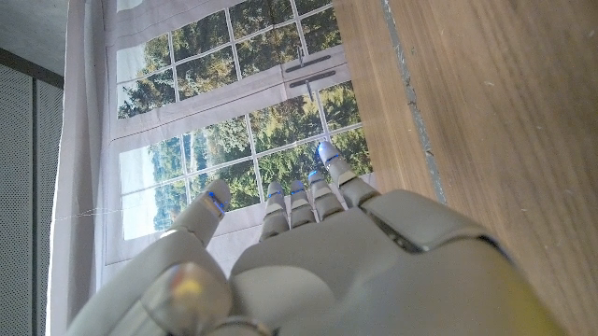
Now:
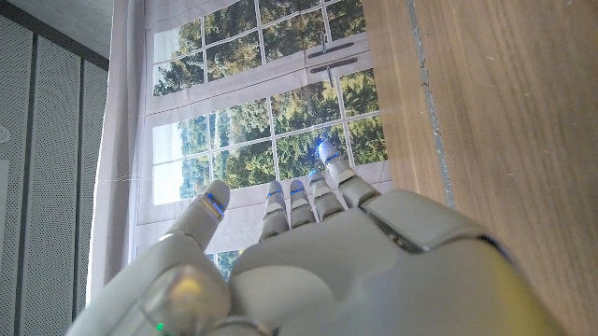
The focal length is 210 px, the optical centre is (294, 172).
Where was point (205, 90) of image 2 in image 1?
[177, 109]
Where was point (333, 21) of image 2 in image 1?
[308, 35]
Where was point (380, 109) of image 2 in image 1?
[362, 121]
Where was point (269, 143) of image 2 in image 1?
[250, 162]
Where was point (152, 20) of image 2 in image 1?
[114, 36]
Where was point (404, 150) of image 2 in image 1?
[391, 165]
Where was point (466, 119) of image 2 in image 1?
[463, 143]
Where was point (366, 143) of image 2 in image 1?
[351, 156]
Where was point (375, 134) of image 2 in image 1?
[359, 147]
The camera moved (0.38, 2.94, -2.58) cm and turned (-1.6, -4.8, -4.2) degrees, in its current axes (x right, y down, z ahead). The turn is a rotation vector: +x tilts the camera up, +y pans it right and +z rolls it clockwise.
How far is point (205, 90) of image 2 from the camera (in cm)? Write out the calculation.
Match in image 1: (177, 109)
Lens distortion: small
Without the rotation = (177, 109) rotated by (1.6, 4.8, 4.2) degrees = (203, 98)
Disparity in y = 98 - 90 = 8 px, too small to triangulate
Depth ≈ 65.7 cm
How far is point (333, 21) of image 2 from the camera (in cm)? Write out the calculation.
Match in image 1: (308, 35)
Lens distortion: small, but non-square pixels can throw off triangulation
Depth ≈ 59.0 cm
